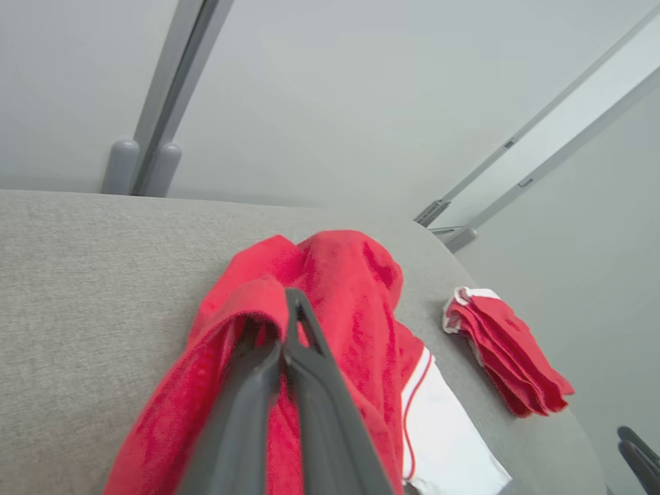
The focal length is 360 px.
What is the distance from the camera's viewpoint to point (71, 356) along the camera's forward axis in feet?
0.57

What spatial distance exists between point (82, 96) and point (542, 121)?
3.714ft

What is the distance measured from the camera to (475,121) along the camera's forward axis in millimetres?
955

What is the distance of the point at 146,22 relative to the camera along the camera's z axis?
0.41m

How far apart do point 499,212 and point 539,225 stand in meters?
0.12

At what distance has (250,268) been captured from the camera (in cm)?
25.7

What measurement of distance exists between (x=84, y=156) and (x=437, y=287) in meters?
0.52

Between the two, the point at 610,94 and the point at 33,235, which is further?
the point at 610,94

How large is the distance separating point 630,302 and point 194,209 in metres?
0.99

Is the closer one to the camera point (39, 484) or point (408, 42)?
point (39, 484)

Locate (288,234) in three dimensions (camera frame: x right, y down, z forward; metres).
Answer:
(-0.045, -0.013, 0.383)

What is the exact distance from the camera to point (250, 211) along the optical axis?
0.39m

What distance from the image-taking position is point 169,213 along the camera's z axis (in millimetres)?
310

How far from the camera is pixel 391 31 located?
0.62 m

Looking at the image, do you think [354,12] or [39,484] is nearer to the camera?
[39,484]

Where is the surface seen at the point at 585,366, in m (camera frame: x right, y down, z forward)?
(0.620, 0.290, 0.920)

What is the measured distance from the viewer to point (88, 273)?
0.701 ft
